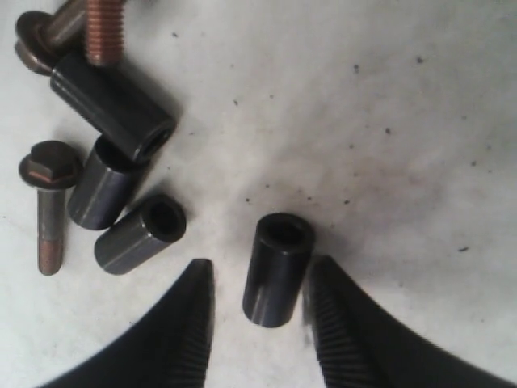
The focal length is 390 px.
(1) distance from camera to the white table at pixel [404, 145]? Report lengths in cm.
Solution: 10 cm
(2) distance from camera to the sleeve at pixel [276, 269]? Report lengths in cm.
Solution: 12 cm
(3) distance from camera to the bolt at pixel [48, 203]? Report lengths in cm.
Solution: 15 cm
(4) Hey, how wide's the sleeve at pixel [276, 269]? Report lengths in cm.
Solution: 2 cm
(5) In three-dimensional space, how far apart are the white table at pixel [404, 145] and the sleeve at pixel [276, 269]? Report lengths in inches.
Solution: 2 in
